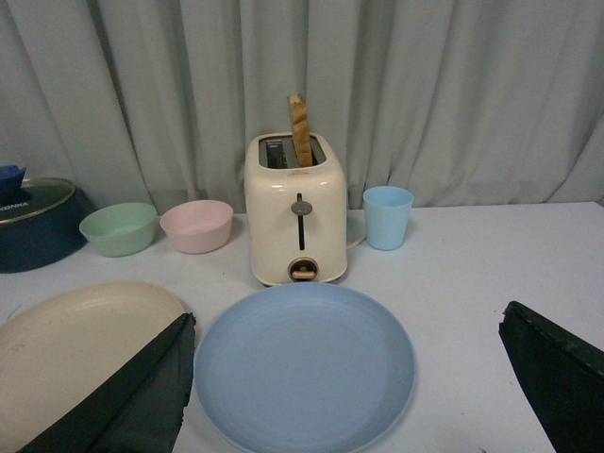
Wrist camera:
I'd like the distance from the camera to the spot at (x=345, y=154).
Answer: Approximately 24.7 in.
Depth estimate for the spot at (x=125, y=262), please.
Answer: Approximately 23.0 in.
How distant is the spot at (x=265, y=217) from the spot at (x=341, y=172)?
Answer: Approximately 4.4 in.
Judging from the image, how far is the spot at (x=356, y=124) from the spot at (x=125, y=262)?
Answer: Approximately 17.0 in.
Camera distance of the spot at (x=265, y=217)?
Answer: Approximately 17.9 in.
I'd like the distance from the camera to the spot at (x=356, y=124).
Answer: Approximately 24.5 in.
